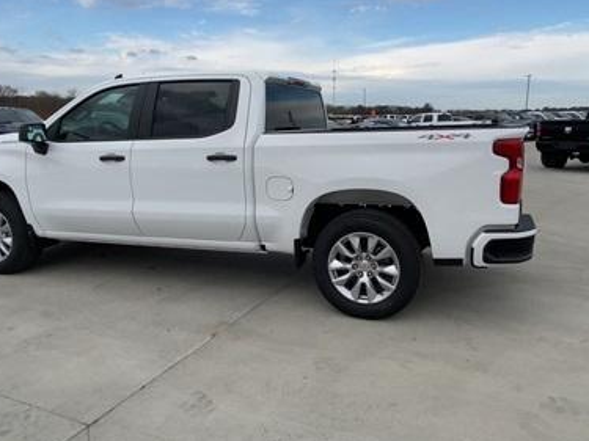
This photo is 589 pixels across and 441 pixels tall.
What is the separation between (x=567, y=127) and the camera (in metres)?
13.8

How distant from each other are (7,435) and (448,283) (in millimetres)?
3590

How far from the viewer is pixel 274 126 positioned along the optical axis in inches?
176

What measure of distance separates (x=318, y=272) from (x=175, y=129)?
1742 mm

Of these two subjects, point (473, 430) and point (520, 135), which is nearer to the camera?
point (473, 430)

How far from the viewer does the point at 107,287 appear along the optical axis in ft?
16.5

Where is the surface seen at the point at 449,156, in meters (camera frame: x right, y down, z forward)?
(1.09, -0.45, 3.65)

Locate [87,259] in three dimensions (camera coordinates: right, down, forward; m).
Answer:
(-2.24, 0.42, 5.96)

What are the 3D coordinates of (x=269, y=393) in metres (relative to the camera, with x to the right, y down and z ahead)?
(-0.14, 0.99, 3.16)

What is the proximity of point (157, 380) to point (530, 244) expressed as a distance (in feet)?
8.73

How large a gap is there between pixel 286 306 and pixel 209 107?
5.86ft

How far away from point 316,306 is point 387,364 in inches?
44.0

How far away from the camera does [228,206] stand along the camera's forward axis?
14.5ft

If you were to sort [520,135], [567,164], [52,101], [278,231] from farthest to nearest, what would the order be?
[52,101]
[567,164]
[278,231]
[520,135]

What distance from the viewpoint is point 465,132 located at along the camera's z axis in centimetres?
361

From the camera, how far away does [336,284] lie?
4131 millimetres

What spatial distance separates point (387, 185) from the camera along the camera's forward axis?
152 inches

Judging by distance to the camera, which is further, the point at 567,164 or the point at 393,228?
the point at 567,164

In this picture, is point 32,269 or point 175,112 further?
point 32,269

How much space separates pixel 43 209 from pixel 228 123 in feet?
6.96

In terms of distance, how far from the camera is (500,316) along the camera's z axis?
13.7ft

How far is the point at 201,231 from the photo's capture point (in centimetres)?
456

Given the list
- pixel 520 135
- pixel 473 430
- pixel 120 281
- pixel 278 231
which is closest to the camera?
pixel 473 430
